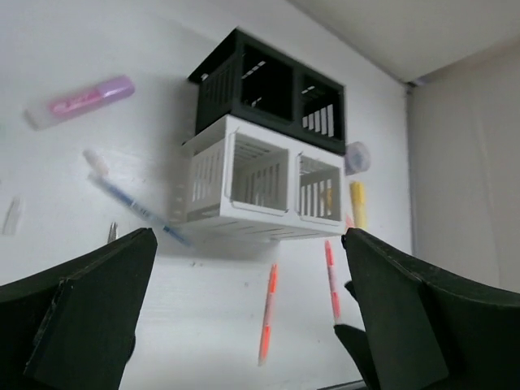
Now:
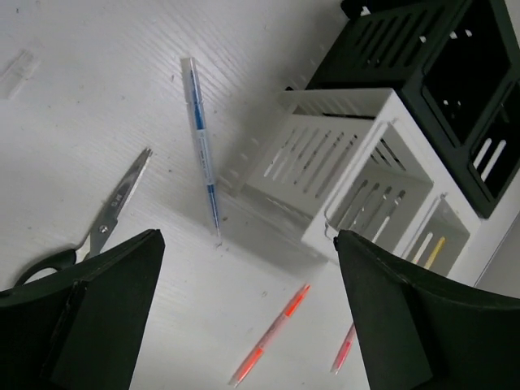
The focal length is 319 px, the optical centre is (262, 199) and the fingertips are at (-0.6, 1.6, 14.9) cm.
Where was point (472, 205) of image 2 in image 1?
[327, 150]
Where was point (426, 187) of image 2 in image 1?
[285, 153]
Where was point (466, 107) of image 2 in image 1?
[285, 100]
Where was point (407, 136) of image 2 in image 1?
[252, 132]
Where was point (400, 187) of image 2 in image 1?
[275, 162]
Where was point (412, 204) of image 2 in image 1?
[284, 168]
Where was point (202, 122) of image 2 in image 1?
[129, 198]
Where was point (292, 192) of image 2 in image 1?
[209, 198]
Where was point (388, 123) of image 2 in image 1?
[234, 132]
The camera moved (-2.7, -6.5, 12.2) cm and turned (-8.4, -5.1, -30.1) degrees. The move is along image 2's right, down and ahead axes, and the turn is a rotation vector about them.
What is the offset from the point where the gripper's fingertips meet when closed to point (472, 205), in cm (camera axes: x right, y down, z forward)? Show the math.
Match in image 1: (327, 150)
Lens distortion: small
With the camera's turn undone = (327, 150) rotated by (8.4, 5.1, 30.1) degrees = (387, 150)
Disparity in x = 387 - 472 = -85 px
Pixels from centre = 387 - 262 = 125 px
Depth = (focal length * move right - pixels from centre * move ahead) / disparity = (319 * (-2.7) - 125 * 12.2) / (-85) = (-861.3 - 1525) / (-85) = -2386.3 / (-85) = 28.1 cm
Right of the camera ≈ 18.8 cm
Down from the camera ≈ 0.5 cm
From the fingertips = (right, down, depth) - fingertips = (18.8, 0.5, 28.1) - (-0.6, 1.6, 14.9) = (19.4, -1.1, 13.2) cm
If I closed now, would that point be between the fingertips? no
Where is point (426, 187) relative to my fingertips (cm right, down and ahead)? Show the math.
Match in image 1: (285, 153)
Lens distortion: small
With the camera's turn undone = (285, 153) rotated by (8.4, 5.1, 30.1) degrees = (347, 131)
Disparity in x = 347 - 426 = -79 px
Pixels from centre = 347 - 262 = 85 px
Depth = (focal length * move right - pixels from centre * move ahead) / disparity = (319 * (-2.7) - 85 * 12.2) / (-79) = (-861.3 - 1037) / (-79) = -1898.3 / (-79) = 24.0 cm
Right of the camera = (x - centre x) * depth / focal length = (426 - 262) * 24.0 / 319 = 12.3 cm
Down from the camera = (y - centre y) * depth / focal length = (187 - 199) * 24.0 / 319 = -0.9 cm
From the fingertips = (right, down, depth) - fingertips = (12.3, -0.9, 24.0) - (-0.6, 1.6, 14.9) = (12.9, -2.5, 9.1) cm
If I closed now, would that point be between the fingertips? no
